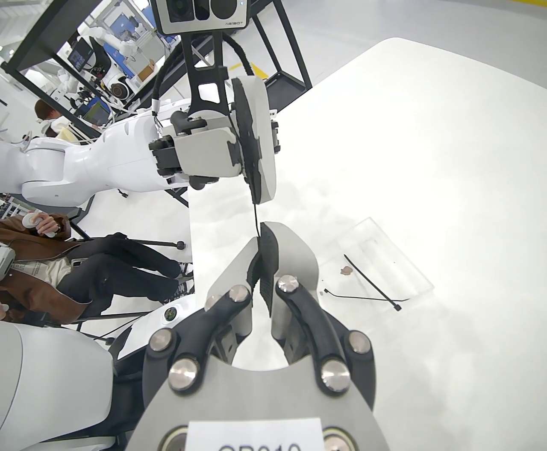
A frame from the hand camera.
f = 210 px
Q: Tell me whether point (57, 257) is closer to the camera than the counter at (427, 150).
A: No
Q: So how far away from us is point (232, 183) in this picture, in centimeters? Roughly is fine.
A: 44 centimeters, roughly.
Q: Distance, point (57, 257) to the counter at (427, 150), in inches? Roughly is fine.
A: Approximately 48 inches.
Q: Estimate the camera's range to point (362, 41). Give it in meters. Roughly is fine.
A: Looks like 1.43 meters.
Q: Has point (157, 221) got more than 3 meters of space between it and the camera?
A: No
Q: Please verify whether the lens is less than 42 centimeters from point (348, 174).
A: Yes
